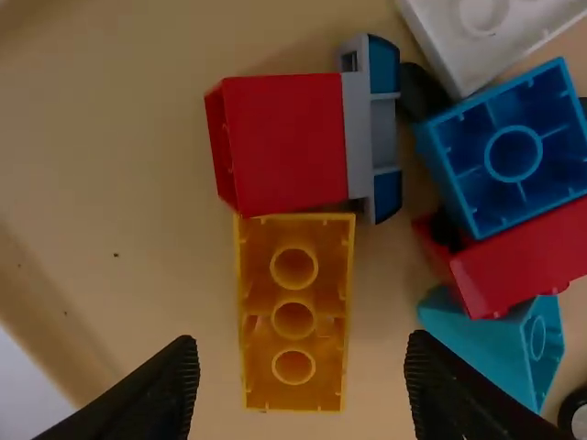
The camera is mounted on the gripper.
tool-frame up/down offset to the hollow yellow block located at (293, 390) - 1.1 inches down.
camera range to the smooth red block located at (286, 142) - 3.6 inches.
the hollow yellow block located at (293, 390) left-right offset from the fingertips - 0.1 inches left.
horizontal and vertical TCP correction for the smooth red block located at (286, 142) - 0.2 inches left; 2.0 inches up.
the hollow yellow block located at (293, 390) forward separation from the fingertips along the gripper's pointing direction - 0.5 inches.
